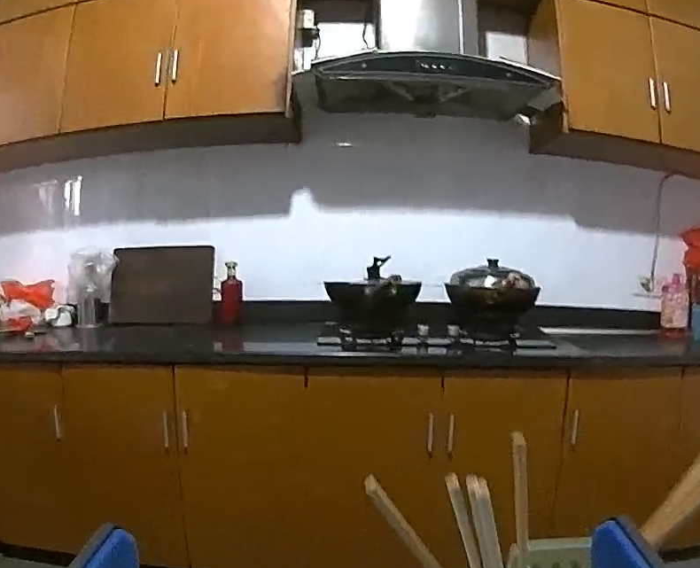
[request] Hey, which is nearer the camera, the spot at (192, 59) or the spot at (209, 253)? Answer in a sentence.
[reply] When the spot at (192, 59) and the spot at (209, 253) are compared by distance to the camera, the closer is the spot at (192, 59).
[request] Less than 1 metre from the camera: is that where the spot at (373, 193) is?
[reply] no
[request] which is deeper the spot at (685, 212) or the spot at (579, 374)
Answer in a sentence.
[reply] Of the spot at (685, 212) and the spot at (579, 374), the one with the larger depth is the spot at (685, 212).
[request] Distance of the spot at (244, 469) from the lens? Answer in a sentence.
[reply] As far as I can tell, the spot at (244, 469) is 1.48 metres from the camera.
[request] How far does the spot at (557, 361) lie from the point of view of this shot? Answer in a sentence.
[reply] Looking through the camera, the spot at (557, 361) is about 1.47 metres away.
